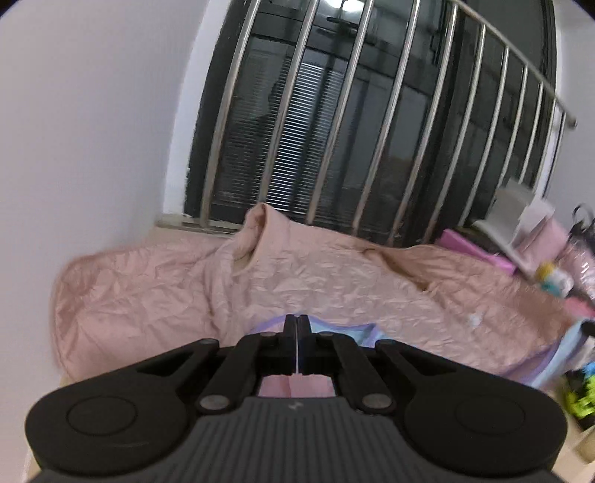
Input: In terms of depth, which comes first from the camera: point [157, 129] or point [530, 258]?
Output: point [157, 129]
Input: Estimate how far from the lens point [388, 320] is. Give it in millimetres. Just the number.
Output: 484
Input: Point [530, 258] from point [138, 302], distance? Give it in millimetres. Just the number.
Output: 952
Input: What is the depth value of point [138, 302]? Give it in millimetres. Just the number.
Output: 351
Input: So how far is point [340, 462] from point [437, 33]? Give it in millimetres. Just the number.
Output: 1035
